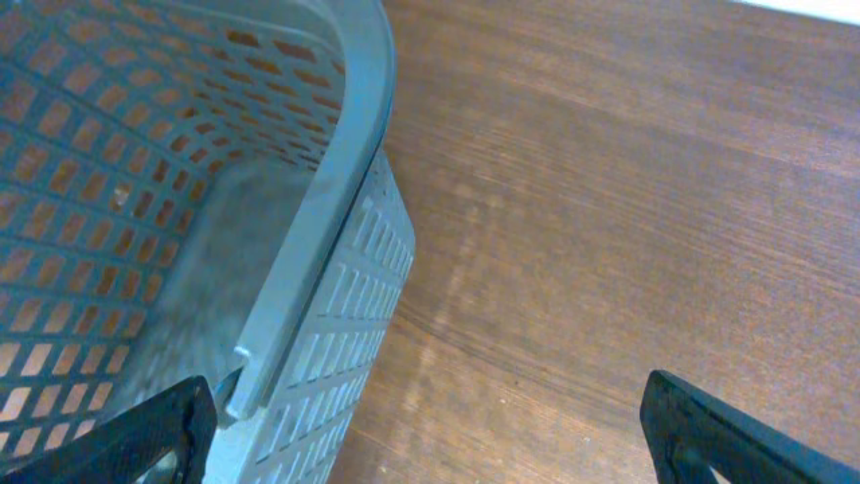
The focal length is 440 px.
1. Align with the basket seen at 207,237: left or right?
Left, I think.
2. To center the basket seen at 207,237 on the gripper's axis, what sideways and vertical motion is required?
The gripper should go 227 mm left and 117 mm down.
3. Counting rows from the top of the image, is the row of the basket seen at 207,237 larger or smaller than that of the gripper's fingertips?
The row number is smaller for the basket seen at 207,237.
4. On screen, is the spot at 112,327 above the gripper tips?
Yes.
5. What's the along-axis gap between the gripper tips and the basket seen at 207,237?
326 mm from the fingertips.
